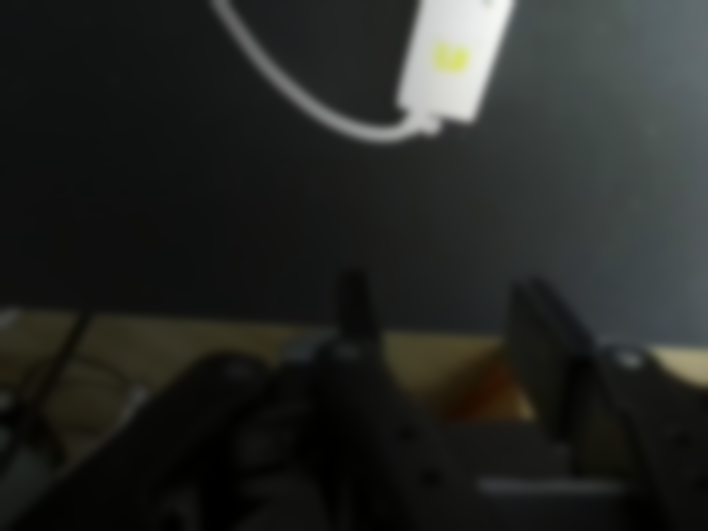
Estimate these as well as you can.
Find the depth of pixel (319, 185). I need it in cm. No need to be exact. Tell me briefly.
Maybe 56cm.

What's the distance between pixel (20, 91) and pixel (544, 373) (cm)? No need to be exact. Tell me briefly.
Roughly 51cm in a straight line.

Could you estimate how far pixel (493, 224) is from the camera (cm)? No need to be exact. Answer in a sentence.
Pixel (493, 224) sits about 56cm away.

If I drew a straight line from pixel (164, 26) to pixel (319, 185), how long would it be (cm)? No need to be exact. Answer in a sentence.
My estimate is 16cm.

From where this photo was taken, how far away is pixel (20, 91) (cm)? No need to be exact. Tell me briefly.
Around 54cm.

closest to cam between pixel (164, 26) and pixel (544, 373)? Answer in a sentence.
Pixel (544, 373) is closer to the camera.

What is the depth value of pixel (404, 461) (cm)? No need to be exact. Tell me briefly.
Close to 9cm.

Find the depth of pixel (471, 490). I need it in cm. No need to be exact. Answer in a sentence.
It's roughly 9cm from the lens.

